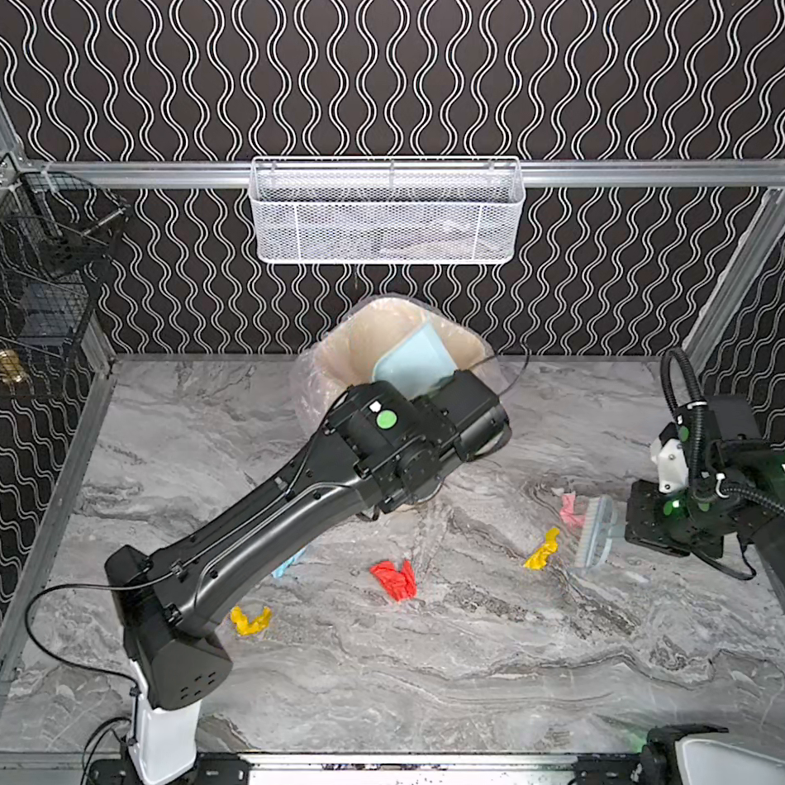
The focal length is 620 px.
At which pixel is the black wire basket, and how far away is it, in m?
(13, 306), 0.941 m
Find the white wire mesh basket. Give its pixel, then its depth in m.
(371, 211), 1.044 m
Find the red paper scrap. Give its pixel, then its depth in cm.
(399, 582), 91.1 cm
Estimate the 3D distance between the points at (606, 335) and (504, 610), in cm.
62.1
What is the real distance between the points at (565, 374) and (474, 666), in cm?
60.7
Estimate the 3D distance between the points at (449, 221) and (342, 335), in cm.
25.5
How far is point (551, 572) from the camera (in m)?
0.948
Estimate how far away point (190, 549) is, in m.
0.457
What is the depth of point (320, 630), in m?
0.894
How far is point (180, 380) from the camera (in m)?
1.200
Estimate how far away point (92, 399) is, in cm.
123.3
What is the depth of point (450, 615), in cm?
90.4
